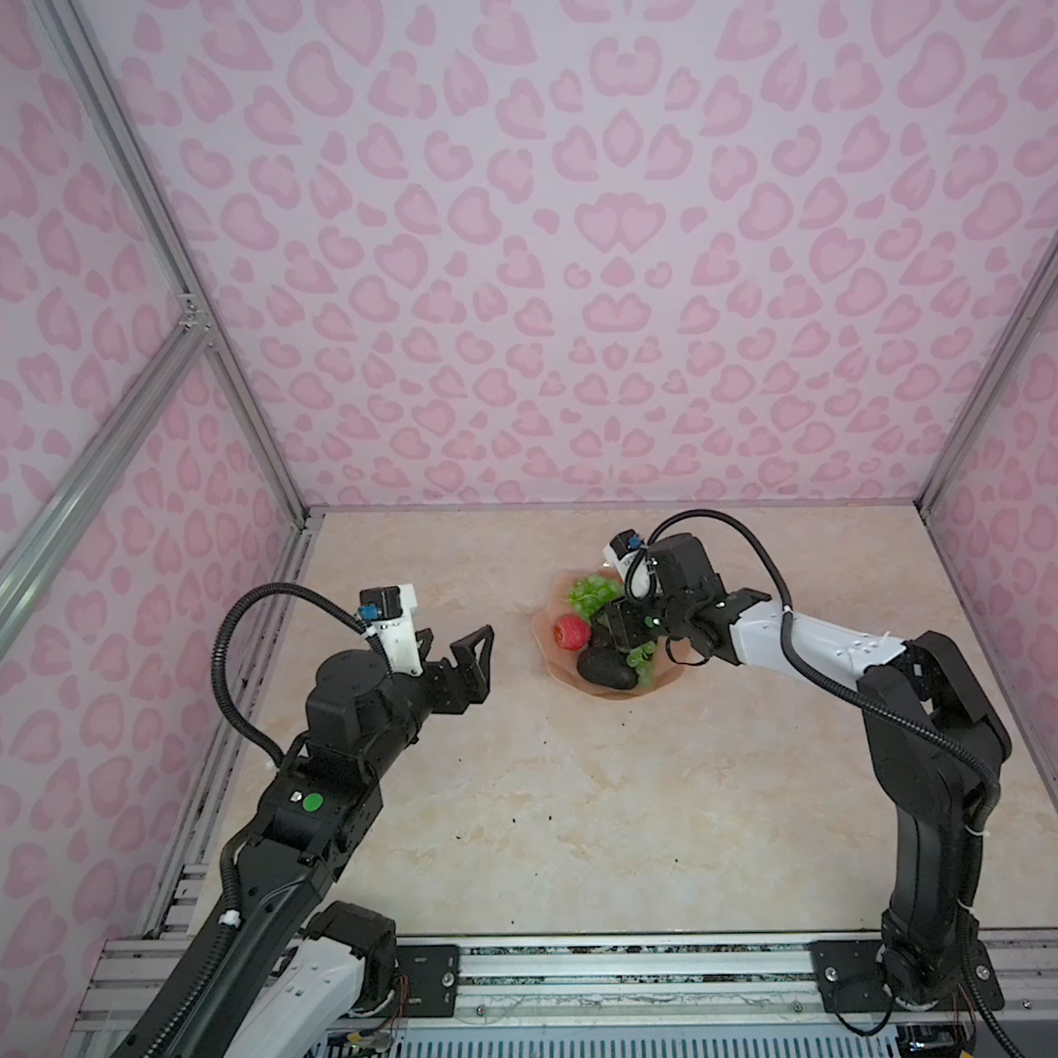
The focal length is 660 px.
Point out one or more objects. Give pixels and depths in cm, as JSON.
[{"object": "aluminium corner frame post", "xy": [81, 54], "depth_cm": 71.3}, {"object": "aluminium base rail", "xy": [424, 996], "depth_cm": 73.6}]
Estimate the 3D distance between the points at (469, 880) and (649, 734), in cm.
30.5
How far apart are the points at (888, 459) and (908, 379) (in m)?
0.167
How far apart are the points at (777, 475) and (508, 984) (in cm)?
91.0
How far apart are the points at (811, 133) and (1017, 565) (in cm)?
70.6
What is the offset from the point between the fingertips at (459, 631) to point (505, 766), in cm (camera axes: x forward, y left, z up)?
16.9, -3.3, -20.5
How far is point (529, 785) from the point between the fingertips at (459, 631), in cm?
27.9
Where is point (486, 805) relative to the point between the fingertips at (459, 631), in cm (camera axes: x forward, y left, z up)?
13.5, -1.1, -24.7
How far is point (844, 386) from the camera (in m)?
1.079
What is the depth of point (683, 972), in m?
0.763
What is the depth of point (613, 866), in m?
0.834
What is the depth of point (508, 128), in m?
0.812
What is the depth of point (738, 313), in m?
0.988
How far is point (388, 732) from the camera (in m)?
0.575
